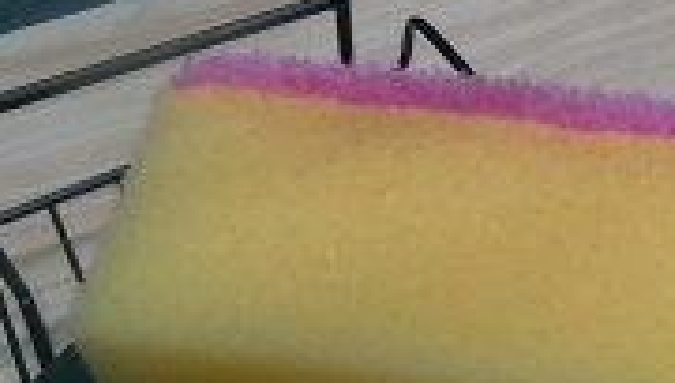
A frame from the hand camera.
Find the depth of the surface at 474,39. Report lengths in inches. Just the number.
12.1

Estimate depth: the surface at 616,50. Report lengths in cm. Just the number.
30.0

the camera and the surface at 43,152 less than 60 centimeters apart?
yes

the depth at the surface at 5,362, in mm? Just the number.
226

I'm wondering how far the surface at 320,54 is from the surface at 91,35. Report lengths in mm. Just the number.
85

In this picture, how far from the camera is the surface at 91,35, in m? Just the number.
0.321

